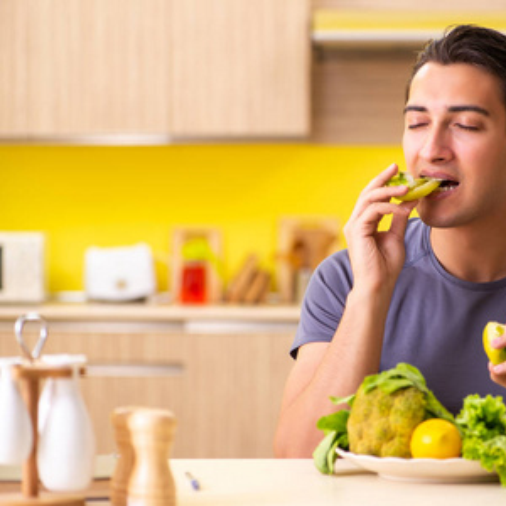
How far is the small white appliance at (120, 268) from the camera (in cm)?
543.4
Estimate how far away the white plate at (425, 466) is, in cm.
219.5
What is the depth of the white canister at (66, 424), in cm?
203.8
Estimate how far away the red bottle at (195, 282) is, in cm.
538.9
